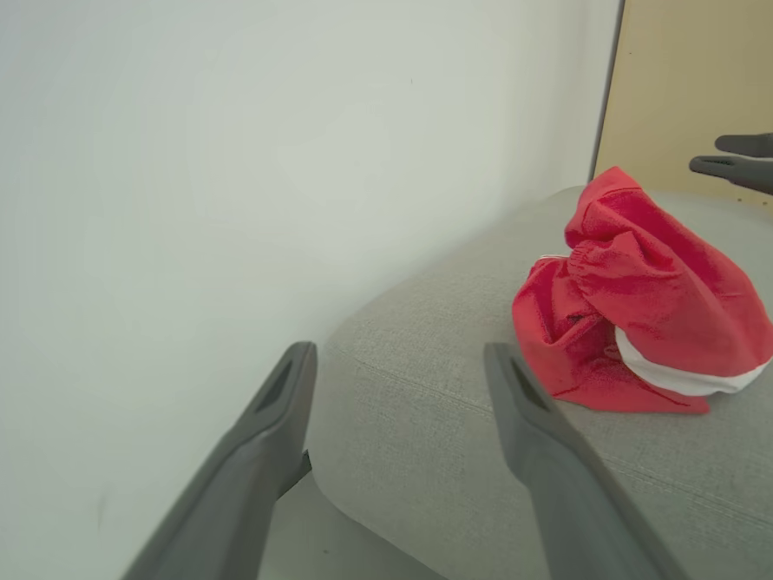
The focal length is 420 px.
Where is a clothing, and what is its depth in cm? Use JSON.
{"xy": [636, 288], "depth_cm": 28.8}
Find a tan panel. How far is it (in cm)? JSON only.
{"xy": [722, 72], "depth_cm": 130.6}
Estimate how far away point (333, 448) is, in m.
0.461
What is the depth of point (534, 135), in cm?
108.2
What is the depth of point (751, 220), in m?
0.855
